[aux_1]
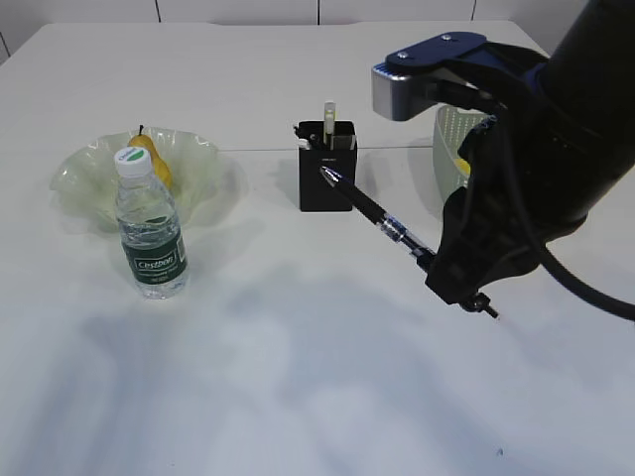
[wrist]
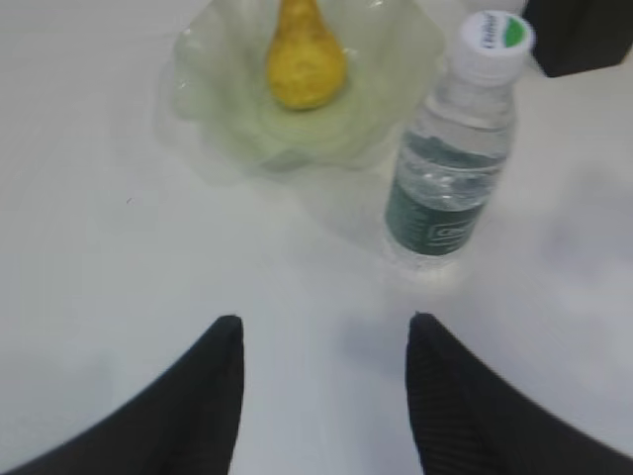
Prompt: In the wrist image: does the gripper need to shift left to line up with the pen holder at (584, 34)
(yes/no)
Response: No.

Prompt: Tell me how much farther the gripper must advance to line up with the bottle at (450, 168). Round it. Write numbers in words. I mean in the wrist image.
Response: Fourteen centimetres.

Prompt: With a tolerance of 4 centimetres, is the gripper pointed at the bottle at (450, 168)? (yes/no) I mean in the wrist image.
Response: No.

